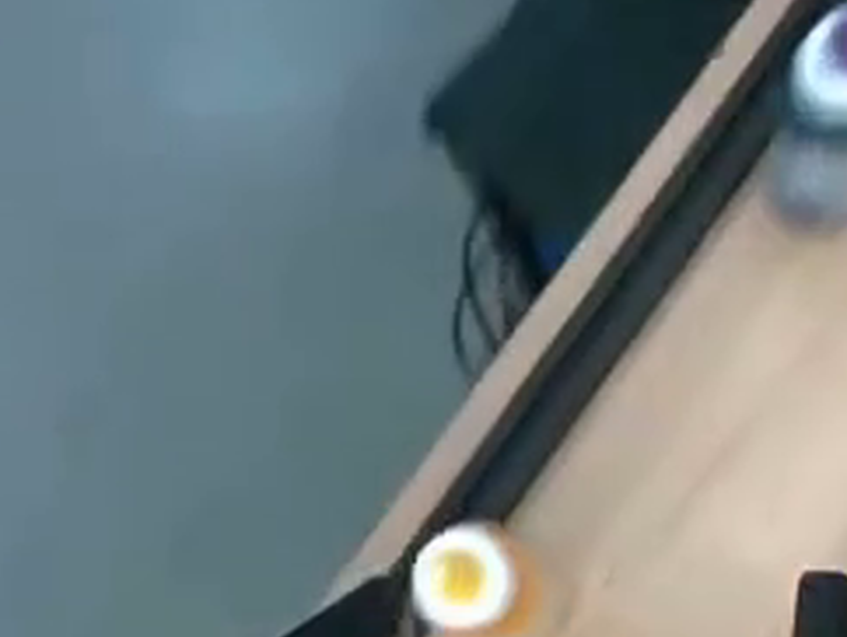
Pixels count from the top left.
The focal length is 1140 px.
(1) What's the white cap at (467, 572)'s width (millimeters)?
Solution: 29 mm.
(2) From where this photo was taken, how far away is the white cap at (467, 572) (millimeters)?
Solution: 314 mm.
